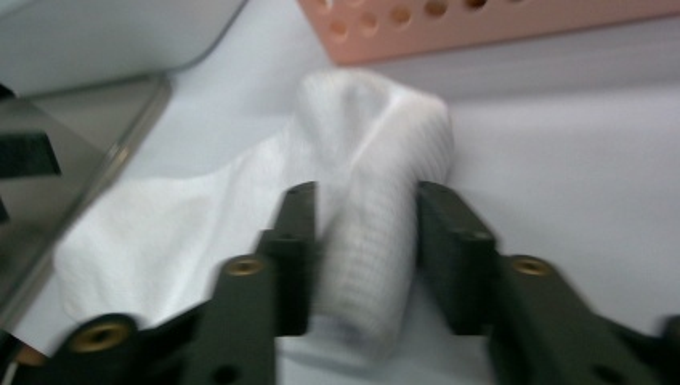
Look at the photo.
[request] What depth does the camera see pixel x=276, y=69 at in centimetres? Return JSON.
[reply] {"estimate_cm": 21.0}
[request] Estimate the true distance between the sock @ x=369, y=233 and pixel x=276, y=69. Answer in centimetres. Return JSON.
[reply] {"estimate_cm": 15.6}
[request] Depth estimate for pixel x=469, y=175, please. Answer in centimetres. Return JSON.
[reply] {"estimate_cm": 11.8}
